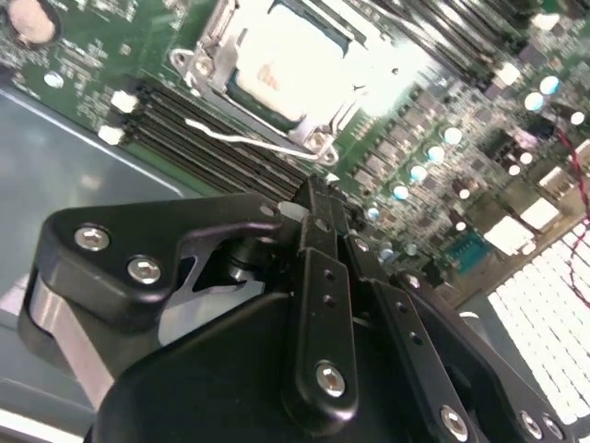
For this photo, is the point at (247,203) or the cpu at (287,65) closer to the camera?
point at (247,203)
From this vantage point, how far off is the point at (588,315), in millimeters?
160
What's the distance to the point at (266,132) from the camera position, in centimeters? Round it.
20
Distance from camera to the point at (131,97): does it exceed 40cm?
nope
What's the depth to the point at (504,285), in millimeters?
206
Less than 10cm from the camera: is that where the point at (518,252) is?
nope
